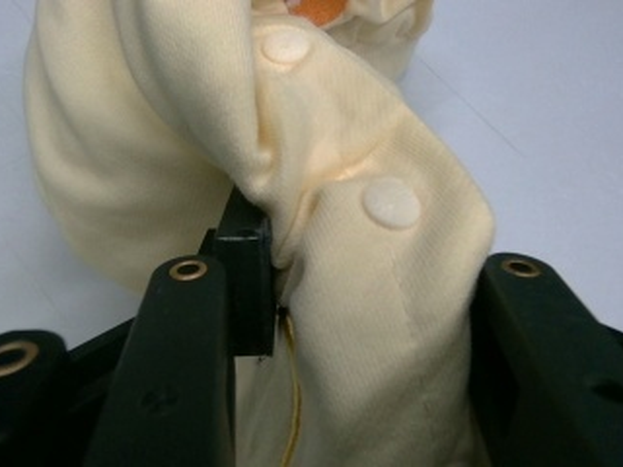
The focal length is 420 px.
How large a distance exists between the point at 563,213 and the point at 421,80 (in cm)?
9.9

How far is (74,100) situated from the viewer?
0.315 ft

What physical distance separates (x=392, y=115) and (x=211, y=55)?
38 mm

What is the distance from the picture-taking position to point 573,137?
23.2cm

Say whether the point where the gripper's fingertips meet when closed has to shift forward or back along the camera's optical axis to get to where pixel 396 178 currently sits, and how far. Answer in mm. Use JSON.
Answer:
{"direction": "back", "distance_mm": 24}

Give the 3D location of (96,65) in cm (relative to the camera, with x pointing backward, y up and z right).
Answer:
(-9.6, 3.9, -4.9)

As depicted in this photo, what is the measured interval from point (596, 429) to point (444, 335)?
27 millimetres

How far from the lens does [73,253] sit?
0.514 ft

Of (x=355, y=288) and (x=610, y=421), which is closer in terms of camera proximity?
(x=610, y=421)

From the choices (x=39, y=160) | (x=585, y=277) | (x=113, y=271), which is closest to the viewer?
(x=39, y=160)

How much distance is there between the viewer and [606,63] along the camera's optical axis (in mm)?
261

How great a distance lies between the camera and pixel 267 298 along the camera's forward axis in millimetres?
83

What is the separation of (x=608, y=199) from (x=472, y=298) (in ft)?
0.626

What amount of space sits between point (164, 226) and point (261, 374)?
48 mm

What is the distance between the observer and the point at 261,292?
0.268 feet

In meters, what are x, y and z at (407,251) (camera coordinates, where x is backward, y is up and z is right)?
(-0.077, -0.003, 0.018)

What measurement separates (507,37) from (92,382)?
278mm

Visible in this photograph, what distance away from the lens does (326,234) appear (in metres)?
0.078

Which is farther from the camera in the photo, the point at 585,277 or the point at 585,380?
the point at 585,277

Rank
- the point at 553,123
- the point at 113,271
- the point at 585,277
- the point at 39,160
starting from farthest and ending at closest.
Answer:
the point at 553,123 → the point at 585,277 → the point at 113,271 → the point at 39,160

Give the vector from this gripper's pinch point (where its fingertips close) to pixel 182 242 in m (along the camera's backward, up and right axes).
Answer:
(-0.012, -0.007, -0.041)

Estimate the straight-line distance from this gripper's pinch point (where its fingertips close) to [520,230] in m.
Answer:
0.133

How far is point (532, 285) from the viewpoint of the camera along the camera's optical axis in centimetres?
7.5

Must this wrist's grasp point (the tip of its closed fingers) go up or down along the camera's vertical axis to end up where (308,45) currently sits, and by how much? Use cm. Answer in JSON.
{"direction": "up", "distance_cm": 3.6}

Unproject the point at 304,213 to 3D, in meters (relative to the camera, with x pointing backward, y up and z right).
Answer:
(-0.083, 0.004, -0.001)

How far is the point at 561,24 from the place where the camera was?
0.268m

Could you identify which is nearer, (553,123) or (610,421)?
(610,421)
